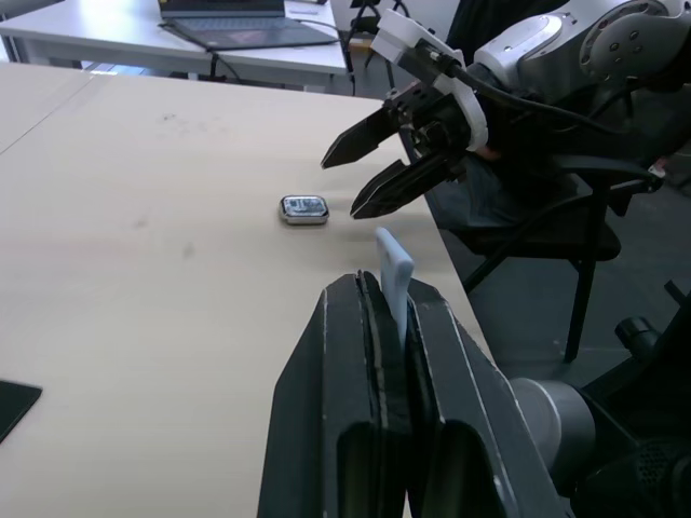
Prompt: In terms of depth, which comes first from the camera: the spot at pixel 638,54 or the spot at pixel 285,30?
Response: spot at pixel 638,54

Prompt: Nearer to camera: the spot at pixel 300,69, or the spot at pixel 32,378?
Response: spot at pixel 32,378

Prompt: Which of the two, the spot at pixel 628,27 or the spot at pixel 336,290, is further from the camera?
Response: spot at pixel 628,27

